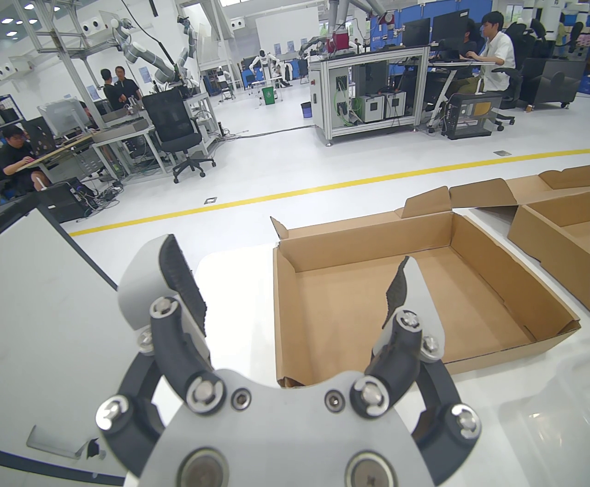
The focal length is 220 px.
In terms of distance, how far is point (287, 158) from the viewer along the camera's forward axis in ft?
9.187

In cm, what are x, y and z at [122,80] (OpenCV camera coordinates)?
(-297.1, -299.7, 372.1)

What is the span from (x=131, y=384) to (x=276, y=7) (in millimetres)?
7324

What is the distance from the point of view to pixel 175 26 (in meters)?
3.805

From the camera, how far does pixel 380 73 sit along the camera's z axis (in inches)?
112.81

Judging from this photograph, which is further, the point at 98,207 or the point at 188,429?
the point at 98,207

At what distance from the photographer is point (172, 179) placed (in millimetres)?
3050

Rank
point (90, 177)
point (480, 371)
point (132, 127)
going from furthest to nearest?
point (90, 177), point (132, 127), point (480, 371)

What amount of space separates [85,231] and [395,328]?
10.709ft

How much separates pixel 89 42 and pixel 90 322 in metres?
5.473

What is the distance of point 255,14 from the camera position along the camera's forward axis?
193.45 inches

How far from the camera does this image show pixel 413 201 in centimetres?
50.2

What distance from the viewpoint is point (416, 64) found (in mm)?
2502

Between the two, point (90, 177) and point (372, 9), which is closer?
point (372, 9)

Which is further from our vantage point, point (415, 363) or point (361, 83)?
point (361, 83)

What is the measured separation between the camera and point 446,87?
8.007 ft

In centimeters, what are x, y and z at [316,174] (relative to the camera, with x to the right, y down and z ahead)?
(32.2, -77.0, 235.4)

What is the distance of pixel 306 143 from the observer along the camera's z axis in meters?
3.072

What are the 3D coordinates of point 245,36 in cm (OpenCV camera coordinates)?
(-103.3, -528.3, 525.7)

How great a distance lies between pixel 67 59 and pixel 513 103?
693.5cm

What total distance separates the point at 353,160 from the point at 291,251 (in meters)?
2.378

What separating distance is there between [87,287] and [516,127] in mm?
4185

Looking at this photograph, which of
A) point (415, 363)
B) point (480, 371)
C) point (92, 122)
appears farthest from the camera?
point (92, 122)
